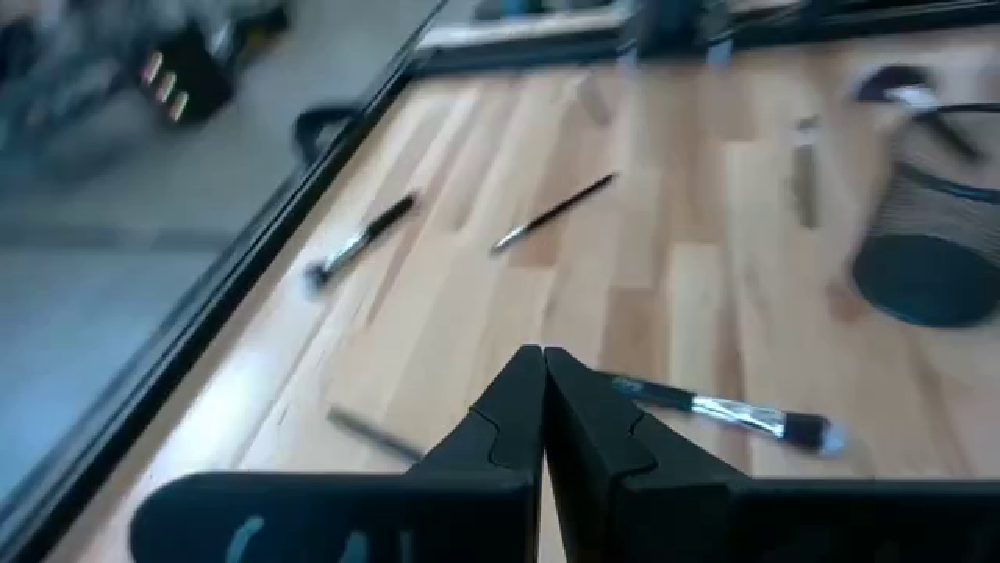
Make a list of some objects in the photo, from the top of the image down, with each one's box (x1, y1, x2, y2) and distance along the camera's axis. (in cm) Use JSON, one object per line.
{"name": "black mesh pencil cup", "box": [852, 103, 1000, 327], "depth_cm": 27.7}
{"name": "thin black paintbrush", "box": [792, 116, 817, 228], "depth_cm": 41.7}
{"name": "thin black paintbrush", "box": [305, 194, 416, 291], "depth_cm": 43.7}
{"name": "thin black paintbrush", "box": [602, 372, 845, 457], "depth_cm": 26.8}

